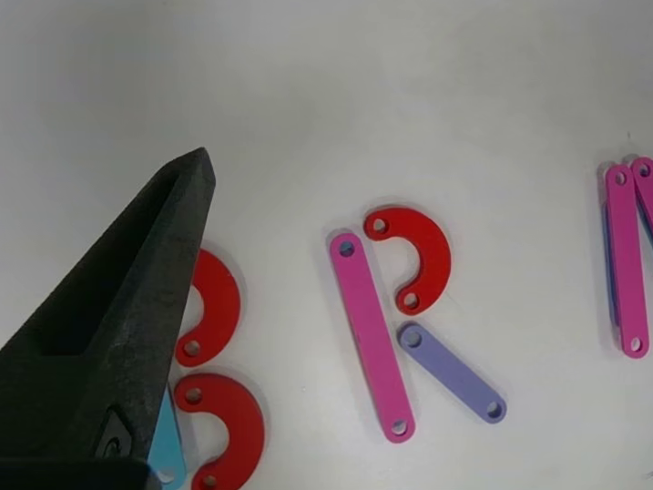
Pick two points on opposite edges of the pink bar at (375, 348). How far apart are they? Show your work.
Actual span: about 13.4 cm
Edges: (341, 232), (402, 441)
Apparent span = sqrt((402 - 341)^2 + (441 - 232)^2) = 218 px
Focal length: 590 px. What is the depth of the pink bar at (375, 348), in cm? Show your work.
Depth = focal length * actual span / apparent span = 590 * 13.4 / 218 = 36.3 cm
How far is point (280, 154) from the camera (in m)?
0.358
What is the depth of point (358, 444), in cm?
36.0
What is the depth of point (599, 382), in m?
0.399
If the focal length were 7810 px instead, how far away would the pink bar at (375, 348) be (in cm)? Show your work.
Depth = focal length * actual span / apparent span = 7810 * 13.4 / 218 = 480.1 cm
